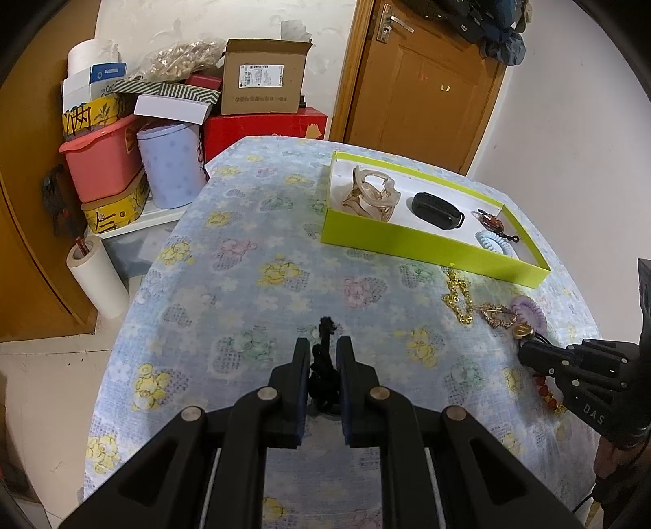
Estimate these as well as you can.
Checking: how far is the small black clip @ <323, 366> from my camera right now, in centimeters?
About 10.8 cm

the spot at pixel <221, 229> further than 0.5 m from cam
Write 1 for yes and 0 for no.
0

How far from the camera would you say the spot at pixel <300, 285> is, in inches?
About 6.9 in

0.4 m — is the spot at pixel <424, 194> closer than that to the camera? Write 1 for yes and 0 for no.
1

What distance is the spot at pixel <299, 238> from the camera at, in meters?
About 0.210 m

